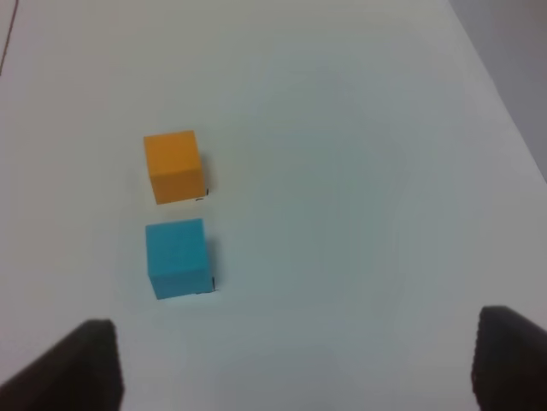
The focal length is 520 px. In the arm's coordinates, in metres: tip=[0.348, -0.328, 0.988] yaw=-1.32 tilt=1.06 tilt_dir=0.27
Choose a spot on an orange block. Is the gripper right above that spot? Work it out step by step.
Orange block: pixel (173, 165)
Spot straight below the gripper: below the picture
Gap right in the picture ≈ -0.077 m
Gap up in the picture ≈ 0.222 m
Picture right, in the arm's axes = (cos(yaw), sin(yaw)) = (cos(-1.32), sin(-1.32)) = (0.248, -0.969)
Picture up, in the arm's axes = (-sin(yaw), cos(yaw)) = (0.969, 0.248)
Move = gap right * picture right + gap up * picture up = -0.077 * (0.248, -0.969) + 0.222 * (0.969, 0.248) = (0.196, 0.130) m
New position = tip + move = (0.348, -0.328) + (0.196, 0.130) = (0.544, -0.198) m
Distance to move = sqrt(0.196^2 + 0.130^2) = 0.235 m
Lined up (within 0.02 m)? 0.235 >= 0.02, so no
